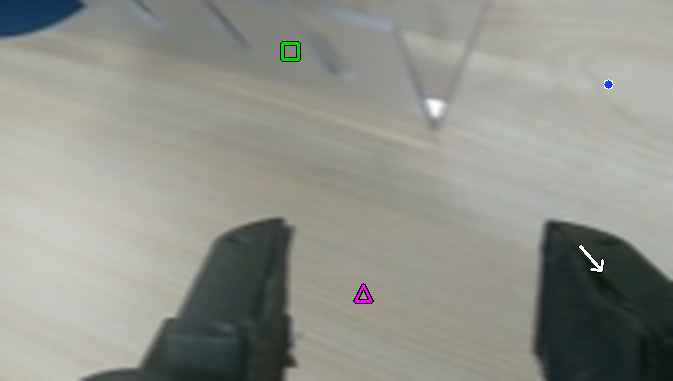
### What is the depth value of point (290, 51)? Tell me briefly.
Estimated at 24.4 cm.

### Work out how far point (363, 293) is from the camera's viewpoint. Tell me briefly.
It's about 24.5 cm away.

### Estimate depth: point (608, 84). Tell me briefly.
Around 24.6 cm.

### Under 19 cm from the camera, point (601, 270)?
yes

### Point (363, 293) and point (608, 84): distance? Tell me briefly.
Somewhere around 11.0 cm.

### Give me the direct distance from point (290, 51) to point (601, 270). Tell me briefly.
They're about 17.6 cm apart.

